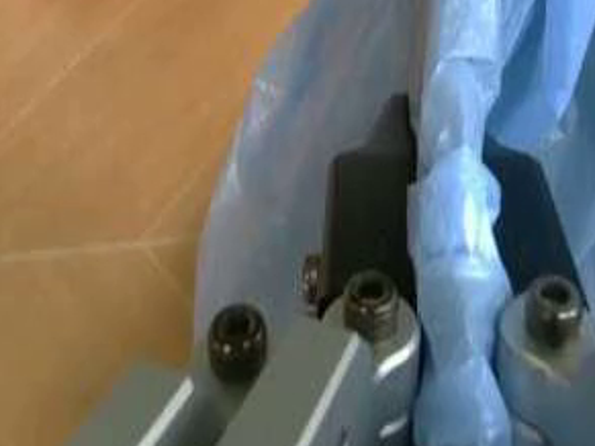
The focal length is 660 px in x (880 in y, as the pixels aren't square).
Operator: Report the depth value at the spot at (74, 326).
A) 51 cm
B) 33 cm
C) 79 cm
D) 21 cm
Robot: A) 51 cm
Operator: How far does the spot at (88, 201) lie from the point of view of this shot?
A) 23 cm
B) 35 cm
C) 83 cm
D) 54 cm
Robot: D) 54 cm
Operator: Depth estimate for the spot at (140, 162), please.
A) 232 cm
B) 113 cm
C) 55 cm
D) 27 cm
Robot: C) 55 cm
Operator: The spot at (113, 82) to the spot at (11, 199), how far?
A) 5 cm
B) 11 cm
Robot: B) 11 cm
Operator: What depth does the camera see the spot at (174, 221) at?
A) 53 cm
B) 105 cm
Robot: A) 53 cm
